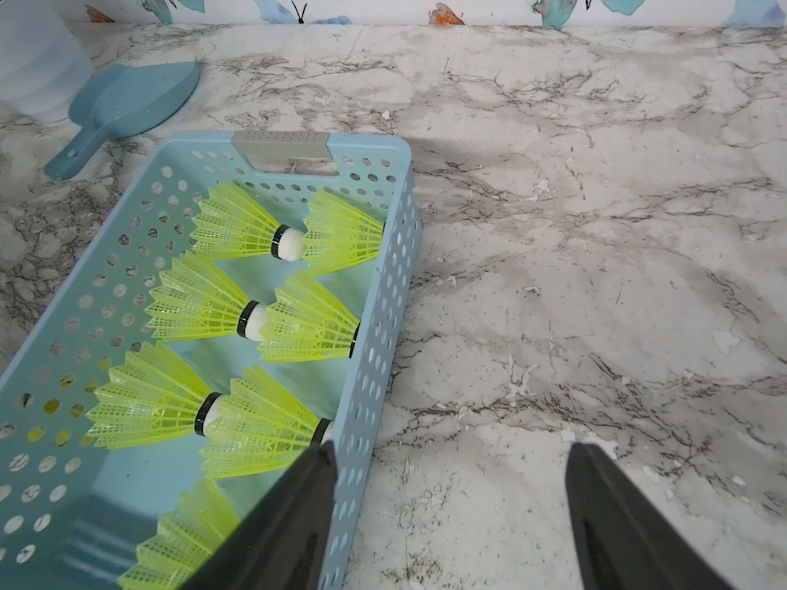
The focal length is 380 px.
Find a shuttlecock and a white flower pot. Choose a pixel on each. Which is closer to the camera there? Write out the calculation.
Shuttlecock: pixel (239, 230), depth ≈ 29.7 cm
White flower pot: pixel (12, 53), depth ≈ 40.6 cm
Depths: 29.7 < 40.6
Closer to the camera: shuttlecock
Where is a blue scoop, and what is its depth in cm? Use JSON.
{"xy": [156, 96], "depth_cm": 46.6}
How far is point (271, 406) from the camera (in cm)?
22.6
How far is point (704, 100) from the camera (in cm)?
34.5
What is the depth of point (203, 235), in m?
0.290
